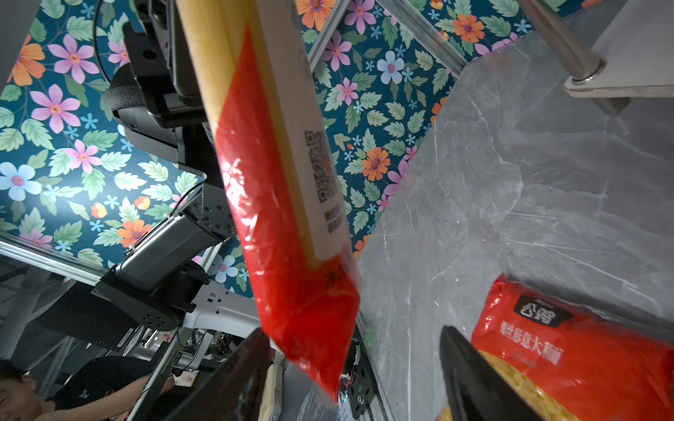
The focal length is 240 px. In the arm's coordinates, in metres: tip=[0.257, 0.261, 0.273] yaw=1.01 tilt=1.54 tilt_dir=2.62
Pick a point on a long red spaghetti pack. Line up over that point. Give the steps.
Long red spaghetti pack: pixel (284, 218)
Spot straight below the gripper: below the picture
Gap right in the picture ≈ 0.031 m
Gap up in the picture ≈ 0.003 m
Picture right, in the arm's axes = (cos(yaw), sin(yaw)) = (cos(1.01), sin(1.01)) = (0.532, 0.847)
Picture up, in the arm's axes = (-sin(yaw), cos(yaw)) = (-0.847, 0.532)
Move = gap right × picture right + gap up × picture up = 0.031 × (0.532, 0.847) + 0.003 × (-0.847, 0.532) = (0.014, 0.028) m
New position = tip + move = (0.257, 0.261) + (0.014, 0.028) = (0.271, 0.289) m
Length of the move = √(0.014² + 0.028²) = 0.031 m
Lined up before the move (within 0.02 m)? 0.031 ≥ 0.02, so no
